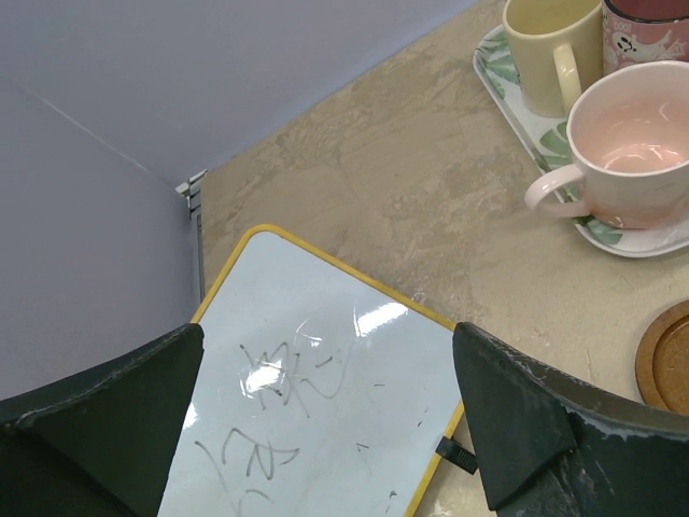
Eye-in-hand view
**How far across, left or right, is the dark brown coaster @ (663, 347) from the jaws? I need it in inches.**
Maybe 8.7 inches right.

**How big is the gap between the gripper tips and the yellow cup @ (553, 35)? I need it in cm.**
About 30.6 centimeters straight-line.

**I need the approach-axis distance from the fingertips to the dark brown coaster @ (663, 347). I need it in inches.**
2.5 inches from the fingertips.

